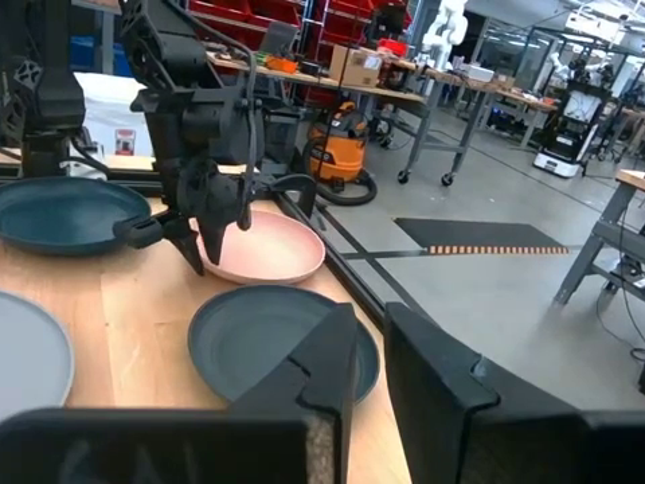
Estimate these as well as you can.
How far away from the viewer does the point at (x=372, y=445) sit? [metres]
0.38 m
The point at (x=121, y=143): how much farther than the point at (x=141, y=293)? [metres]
1.68 m
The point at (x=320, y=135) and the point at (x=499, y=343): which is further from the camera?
the point at (x=320, y=135)
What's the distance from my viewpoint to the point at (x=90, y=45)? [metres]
3.15 m
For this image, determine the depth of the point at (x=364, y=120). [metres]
3.32 m
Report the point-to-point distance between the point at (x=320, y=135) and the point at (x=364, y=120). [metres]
0.41 m
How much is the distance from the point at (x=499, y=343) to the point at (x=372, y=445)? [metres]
1.86 m
